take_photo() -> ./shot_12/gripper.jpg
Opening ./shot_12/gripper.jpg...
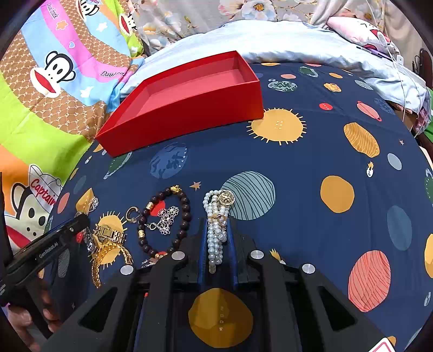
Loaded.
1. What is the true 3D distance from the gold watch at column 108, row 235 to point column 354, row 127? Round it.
About 31 centimeters
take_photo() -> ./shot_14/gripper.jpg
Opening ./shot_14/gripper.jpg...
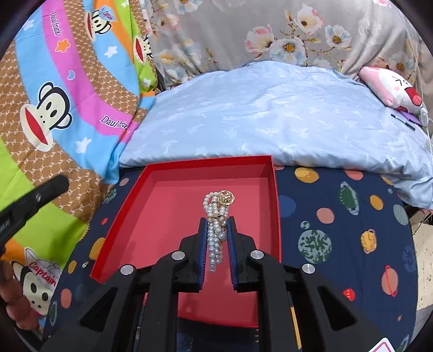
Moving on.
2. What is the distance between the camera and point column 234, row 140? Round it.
About 34 centimeters
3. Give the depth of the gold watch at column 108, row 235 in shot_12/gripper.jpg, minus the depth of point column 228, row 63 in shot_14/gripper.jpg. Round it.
-69 centimeters
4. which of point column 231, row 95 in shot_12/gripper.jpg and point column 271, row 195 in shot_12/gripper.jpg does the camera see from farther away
Point column 231, row 95 in shot_12/gripper.jpg
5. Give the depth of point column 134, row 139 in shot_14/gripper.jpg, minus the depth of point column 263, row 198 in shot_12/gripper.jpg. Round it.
31 centimeters
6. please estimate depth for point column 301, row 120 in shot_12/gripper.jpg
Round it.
About 17 centimeters
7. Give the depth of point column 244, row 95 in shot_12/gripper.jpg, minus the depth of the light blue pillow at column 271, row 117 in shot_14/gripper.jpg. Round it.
-22 centimeters
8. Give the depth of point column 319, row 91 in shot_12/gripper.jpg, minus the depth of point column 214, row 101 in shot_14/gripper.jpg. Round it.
-32 centimeters
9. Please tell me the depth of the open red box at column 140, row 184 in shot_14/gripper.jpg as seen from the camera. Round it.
About 30 centimeters
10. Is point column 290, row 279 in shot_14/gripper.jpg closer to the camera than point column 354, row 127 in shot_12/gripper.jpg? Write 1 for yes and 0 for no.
1
